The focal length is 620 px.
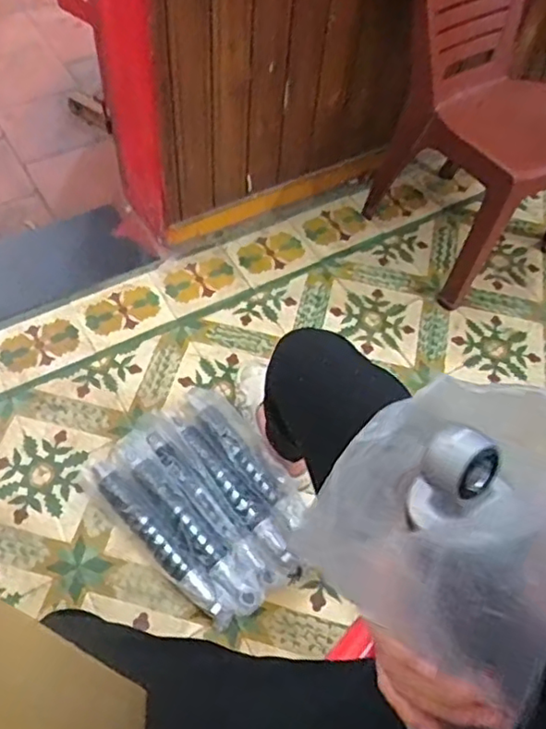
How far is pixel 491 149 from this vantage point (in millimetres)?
1224

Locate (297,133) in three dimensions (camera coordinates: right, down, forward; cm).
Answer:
(5.8, -55.1, 146.9)

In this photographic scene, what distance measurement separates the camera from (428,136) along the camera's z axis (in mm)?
1256

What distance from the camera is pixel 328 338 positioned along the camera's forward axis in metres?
0.756

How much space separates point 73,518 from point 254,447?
0.363m

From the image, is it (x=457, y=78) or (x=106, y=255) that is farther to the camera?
(x=106, y=255)

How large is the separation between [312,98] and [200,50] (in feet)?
1.011

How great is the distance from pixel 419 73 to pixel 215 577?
1093 millimetres

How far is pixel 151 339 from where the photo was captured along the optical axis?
137.3 cm

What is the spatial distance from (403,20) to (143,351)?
2.744 feet

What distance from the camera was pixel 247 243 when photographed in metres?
1.496

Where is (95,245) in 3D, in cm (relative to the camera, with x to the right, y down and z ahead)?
(-45.2, -30.1, 154.2)

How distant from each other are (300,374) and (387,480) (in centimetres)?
45.3

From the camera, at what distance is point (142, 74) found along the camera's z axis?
1.171 m

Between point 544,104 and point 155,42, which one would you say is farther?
point 544,104

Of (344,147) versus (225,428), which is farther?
(344,147)

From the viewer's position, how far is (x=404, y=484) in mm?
291

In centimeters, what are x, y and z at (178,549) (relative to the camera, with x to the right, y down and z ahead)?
(-16.7, 32.4, 108.3)

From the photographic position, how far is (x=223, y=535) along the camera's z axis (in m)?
1.095

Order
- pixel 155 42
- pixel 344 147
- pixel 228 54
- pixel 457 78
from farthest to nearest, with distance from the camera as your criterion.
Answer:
pixel 344 147, pixel 457 78, pixel 228 54, pixel 155 42

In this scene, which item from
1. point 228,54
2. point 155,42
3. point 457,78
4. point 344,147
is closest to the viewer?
point 155,42

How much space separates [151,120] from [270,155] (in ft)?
1.095

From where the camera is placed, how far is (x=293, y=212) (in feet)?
5.138
